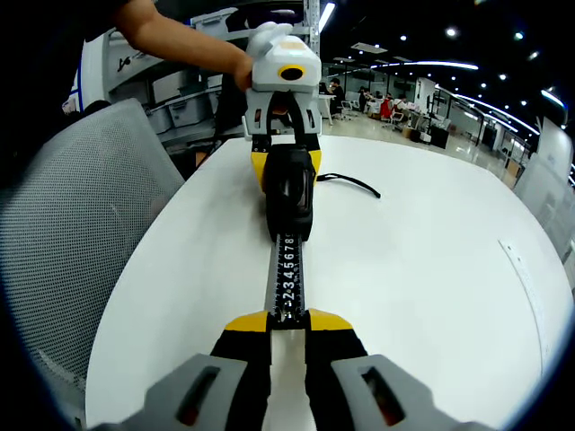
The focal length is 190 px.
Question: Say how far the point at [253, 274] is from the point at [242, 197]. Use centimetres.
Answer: 13.1 centimetres

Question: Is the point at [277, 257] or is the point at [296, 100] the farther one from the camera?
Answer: the point at [296, 100]

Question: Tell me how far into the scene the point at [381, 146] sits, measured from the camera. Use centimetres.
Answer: 46.7 centimetres

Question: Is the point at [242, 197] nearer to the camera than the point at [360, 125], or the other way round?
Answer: the point at [242, 197]

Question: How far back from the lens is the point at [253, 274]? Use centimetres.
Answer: 16.8 centimetres

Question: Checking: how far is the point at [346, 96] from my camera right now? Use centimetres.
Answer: 440.1 centimetres

